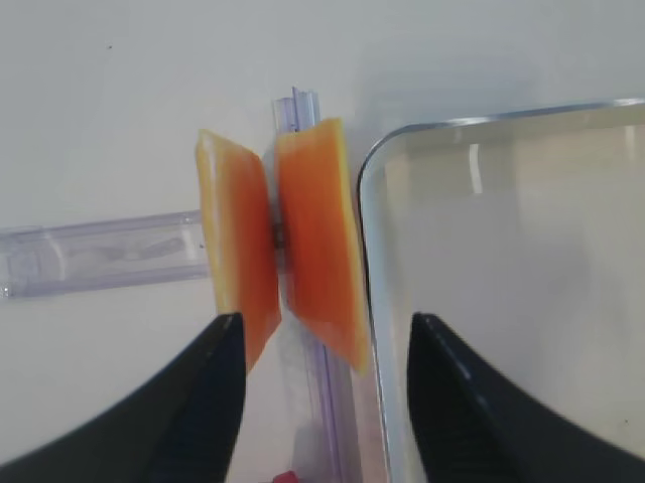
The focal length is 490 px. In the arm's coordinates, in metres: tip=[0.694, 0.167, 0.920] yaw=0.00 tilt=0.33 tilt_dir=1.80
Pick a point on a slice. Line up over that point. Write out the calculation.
Slice: at (236, 215)
Where the gripper would land: (336, 292)
Offset right in the picture ~ -0.036 m
Offset up in the picture ~ 0.026 m
Picture right, in the arm's axes = (cos(yaw), sin(yaw)) = (cos(0.00), sin(0.00)) = (1.000, 0.000)
Picture up, in the arm's axes = (-sin(yaw), cos(yaw)) = (0.000, 1.000)
Move = offset right * picture right + offset up * picture up = -0.036 * (1.000, 0.000) + 0.026 * (0.000, 1.000) = (-0.036, 0.026) m
New position = tip + move = (0.694, 0.167) + (-0.036, 0.026) = (0.658, 0.193) m
Length of the move = sqrt((-0.036)**2 + 0.026**2) = 0.044 m
Lined up before moving (within 0.02 m)? 0.044 >= 0.02, so no
